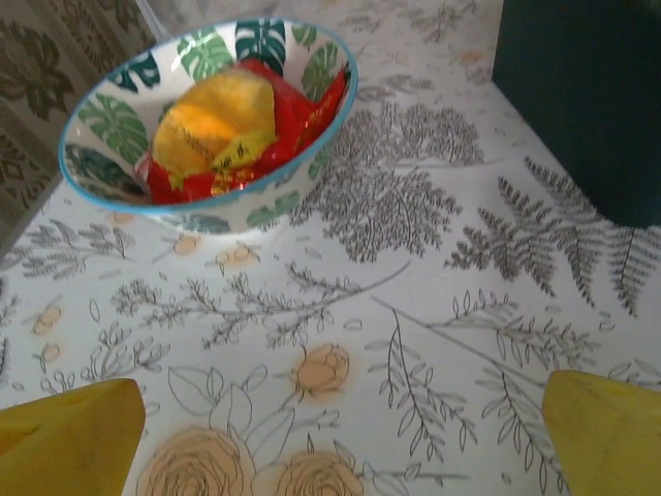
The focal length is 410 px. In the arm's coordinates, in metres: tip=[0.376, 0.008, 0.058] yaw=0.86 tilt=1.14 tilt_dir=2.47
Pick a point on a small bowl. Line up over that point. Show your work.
Small bowl: at (208, 124)
Where the gripper would land: (349, 449)
Error right in the image ≈ -0.055 m
Error up in the image ≈ 0.114 m
Image right, in the arm's axes = (cos(yaw), sin(yaw)) = (cos(0.86), sin(0.86)) = (0.652, 0.758)
Image up, in the arm's axes = (-sin(yaw), cos(yaw)) = (-0.758, 0.652)
Move = error right × image right + error up × image up = -0.055 × (0.652, 0.758) + 0.114 × (-0.758, 0.652) = (-0.122, 0.033) m
Goal = tip + move = (0.376, 0.008) + (-0.122, 0.033) = (0.254, 0.041) m
Distance to move = √((-0.122)² + 0.033²) = 0.126 m
Lined up already (within 0.02 m)? 0.126 ≥ 0.02, so no
